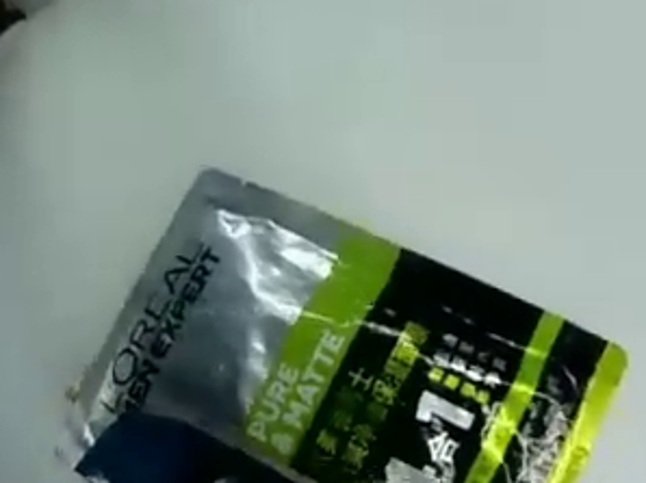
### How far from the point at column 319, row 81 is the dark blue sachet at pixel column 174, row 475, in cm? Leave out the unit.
15.4

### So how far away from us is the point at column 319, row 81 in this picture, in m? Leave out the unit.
0.181

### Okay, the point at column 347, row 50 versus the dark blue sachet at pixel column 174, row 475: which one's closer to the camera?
dark blue sachet at pixel column 174, row 475

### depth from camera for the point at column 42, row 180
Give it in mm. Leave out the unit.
206

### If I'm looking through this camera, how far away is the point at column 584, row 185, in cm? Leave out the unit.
13.9

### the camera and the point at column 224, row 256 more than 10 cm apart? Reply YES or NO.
YES

